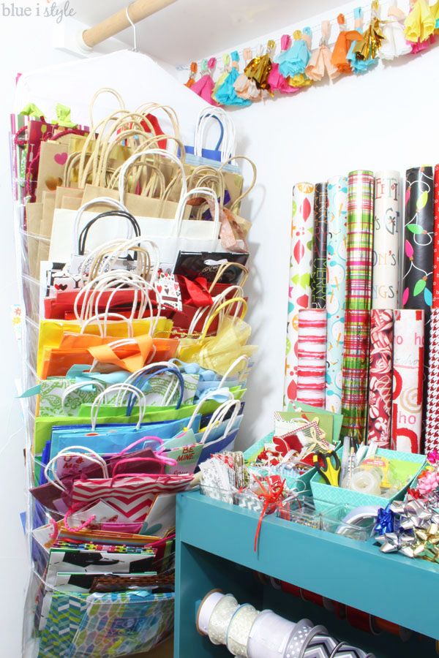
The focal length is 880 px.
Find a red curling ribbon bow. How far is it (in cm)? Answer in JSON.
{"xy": [268, 498], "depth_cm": 190.9}
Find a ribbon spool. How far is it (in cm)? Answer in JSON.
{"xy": [222, 618], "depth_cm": 196.2}
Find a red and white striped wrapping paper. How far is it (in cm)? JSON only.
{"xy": [407, 380], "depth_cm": 218.0}
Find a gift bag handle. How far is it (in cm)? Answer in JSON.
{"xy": [150, 153], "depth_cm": 222.1}
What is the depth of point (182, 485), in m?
2.017
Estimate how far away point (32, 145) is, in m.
2.161
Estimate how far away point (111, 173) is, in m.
2.223
